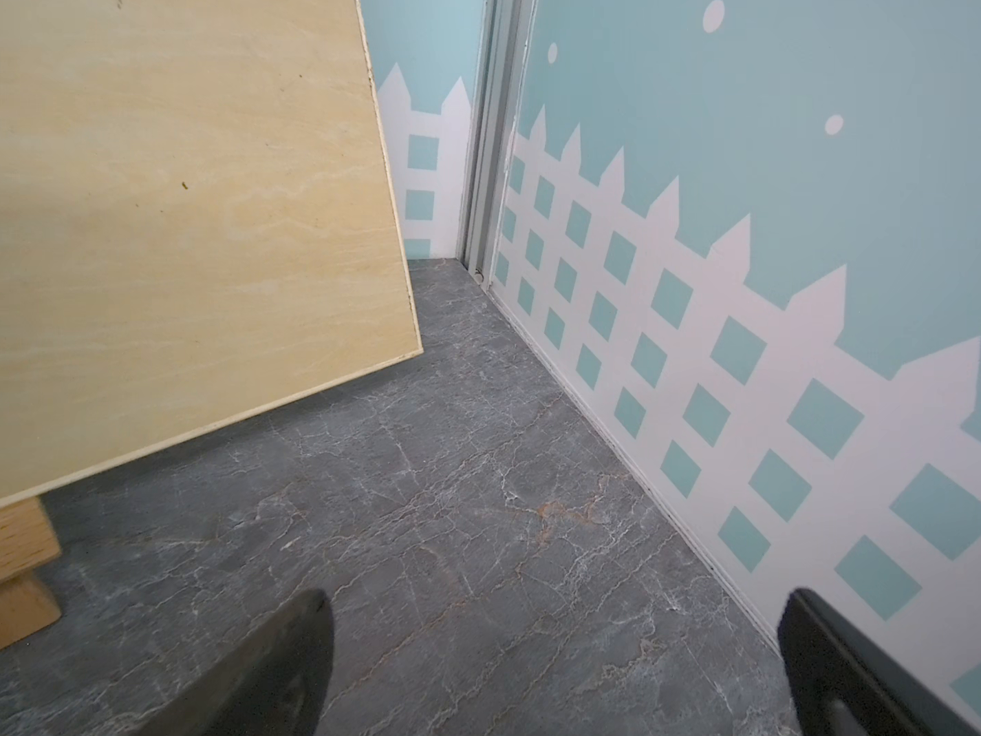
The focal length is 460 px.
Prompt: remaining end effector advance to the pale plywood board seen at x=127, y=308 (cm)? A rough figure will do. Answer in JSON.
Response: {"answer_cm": 11}

